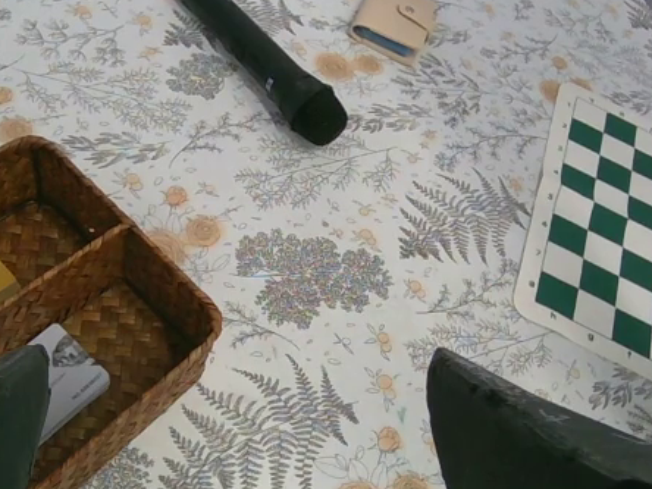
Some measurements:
which is deeper the point at (291, 285) or the point at (59, 269) -> the point at (291, 285)
From this vantage point, how far off is the basket located at (134, 407)? Roughly is fine. -> 333 mm
Of the point at (439, 25) and the point at (398, 204), which one is farther from the camera? -> the point at (439, 25)
What is the depth value of the point at (630, 216)? Roughly is fine. -> 671 mm
Give the depth of the point at (500, 140) relative to the camera. Roughly is fine. -> 672 mm
